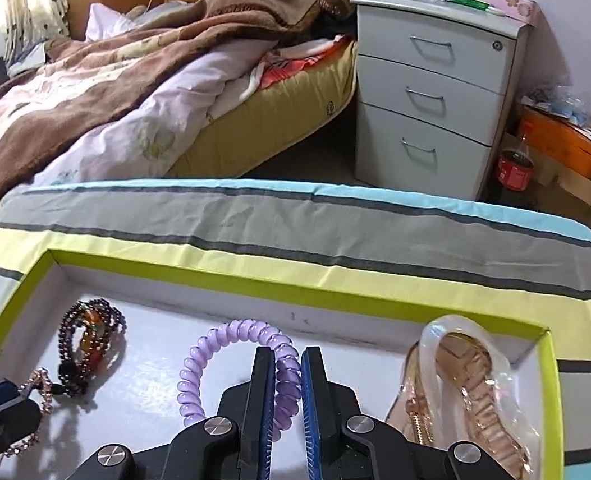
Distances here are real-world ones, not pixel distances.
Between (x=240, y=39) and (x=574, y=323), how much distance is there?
79.2 cm

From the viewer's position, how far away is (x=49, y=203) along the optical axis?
0.265 meters

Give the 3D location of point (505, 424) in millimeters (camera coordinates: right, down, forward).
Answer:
(76, 63, 93)

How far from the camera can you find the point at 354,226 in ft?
0.702

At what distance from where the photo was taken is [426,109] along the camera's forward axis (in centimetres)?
77.0

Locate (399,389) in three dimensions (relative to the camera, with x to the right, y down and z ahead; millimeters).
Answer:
(47, 65, 138)

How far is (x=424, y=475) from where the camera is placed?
2.35 inches

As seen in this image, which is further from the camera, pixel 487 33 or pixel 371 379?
pixel 487 33

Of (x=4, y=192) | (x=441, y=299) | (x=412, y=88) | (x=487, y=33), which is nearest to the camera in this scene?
(x=441, y=299)

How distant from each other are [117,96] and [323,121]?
1.632 feet

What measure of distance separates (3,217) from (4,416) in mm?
272

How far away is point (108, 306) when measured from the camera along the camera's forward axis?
0.168 m

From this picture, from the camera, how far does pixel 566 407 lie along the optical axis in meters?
0.120

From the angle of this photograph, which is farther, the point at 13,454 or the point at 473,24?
the point at 473,24

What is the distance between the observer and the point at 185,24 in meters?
0.963

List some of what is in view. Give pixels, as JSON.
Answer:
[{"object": "purple coil hair tie", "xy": [230, 360]}]

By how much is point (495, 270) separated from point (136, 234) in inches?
9.28

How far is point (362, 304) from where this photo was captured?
0.142 meters
